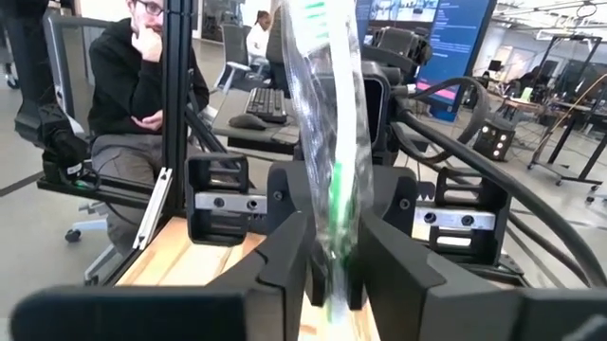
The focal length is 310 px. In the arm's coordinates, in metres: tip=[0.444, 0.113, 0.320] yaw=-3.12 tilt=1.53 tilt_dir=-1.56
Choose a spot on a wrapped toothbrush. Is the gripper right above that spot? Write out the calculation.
Wrapped toothbrush: pixel (333, 189)
Spot straight below the gripper: (333, 223)
Offset right in the picture ≈ -0.003 m
Offset up in the picture ≈ -0.005 m (measured in the arm's xy plane; from this camera angle, the point appears above the landing spot)
Picture right, in the arm's axes = (cos(yaw), sin(yaw)) = (cos(-3.12), sin(-3.12)) = (-1.000, -0.022)
Picture up, in the arm's axes = (-sin(yaw), cos(yaw)) = (0.022, -1.000)
Move = offset right × picture right + offset up × picture up = -0.003 × (-1.000, -0.022) + (-0.005) × (0.022, -1.000) = (0.003, 0.005) m
Target = tip + move = (0.444, 0.113) + (0.003, 0.005) = (0.447, 0.118) m
Distance to move = √(0.003² + 0.005²) = 0.006 m
Lined up (within 0.02 m)? 0.006 < 0.02, so yes
